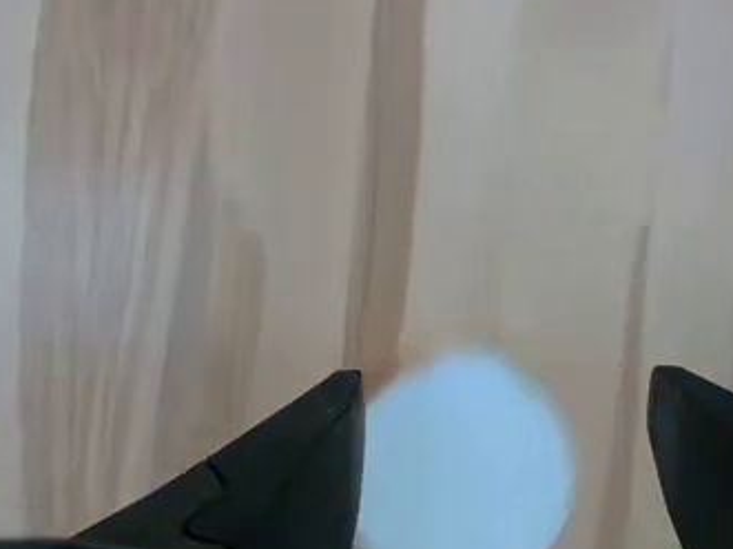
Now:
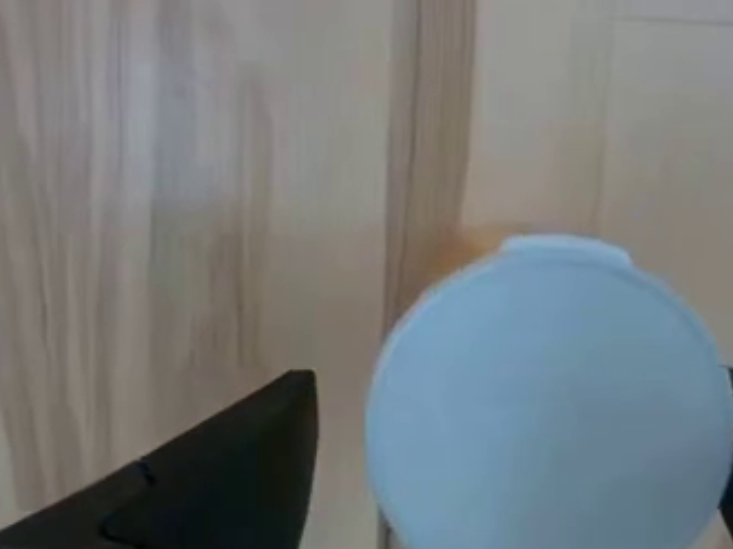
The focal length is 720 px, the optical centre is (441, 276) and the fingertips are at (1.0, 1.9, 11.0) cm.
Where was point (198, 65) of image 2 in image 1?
[214, 233]
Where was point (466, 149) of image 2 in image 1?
[402, 304]
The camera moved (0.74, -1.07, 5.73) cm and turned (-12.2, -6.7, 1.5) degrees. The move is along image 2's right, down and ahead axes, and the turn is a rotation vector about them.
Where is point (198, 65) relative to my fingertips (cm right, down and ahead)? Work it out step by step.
Same point in image 1: (214, 233)
Lens distortion: small
With the camera's turn undone = (214, 233) rotated by (12.2, 6.7, -1.5) degrees = (295, 83)
Disparity in x = 295 - 198 = 97 px
Pixels from centre = 295 - 441 = -146 px
Depth = (focal length × move right - pixels from centre × move ahead) / disparity = (720 × 0.74 - (-146) × 5.73) / 97 = (532.8 - (-836.58)) / 97 = 1369.38 / 97 = 14.1 cm
Right of the camera = (x - centre x) × depth / focal length = (198 - 441) × 14.1 / 720 = -4.8 cm
Down from the camera = (y - centre y) × depth / focal length = (65 - 276) × 14.1 / 720 = -4.1 cm
From the fingertips = (right, down, depth) - fingertips = (-4.8, -4.1, 14.1) - (1.0, 1.9, 11.0) = (-5.8, -6.0, 3.1) cm
Would the fingertips close on that exact spot? no
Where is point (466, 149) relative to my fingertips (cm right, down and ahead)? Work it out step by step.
Same point in image 1: (402, 304)
Lens distortion: small
With the camera's turn undone = (402, 304) rotated by (12.2, 6.7, -1.5) degrees = (485, 149)
Disparity in x = 485 - 466 = 19 px
Pixels from centre = 485 - 441 = 44 px
Depth = (focal length × move right - pixels from centre × move ahead) / disparity = (720 × 0.74 - 44 × 5.73) / 19 = (532.8 - 252.12) / 19 = 280.68 / 19 = 14.8 cm
Right of the camera = (x - centre x) × depth / focal length = (466 - 441) × 14.8 / 720 = 0.5 cm
Down from the camera = (y - centre y) × depth / focal length = (149 - 276) × 14.8 / 720 = -2.6 cm
From the fingertips = (right, down, depth) - fingertips = (0.5, -2.6, 14.8) - (1.0, 1.9, 11.0) = (-0.5, -4.5, 3.8) cm
Would the fingertips close on that exact spot? no
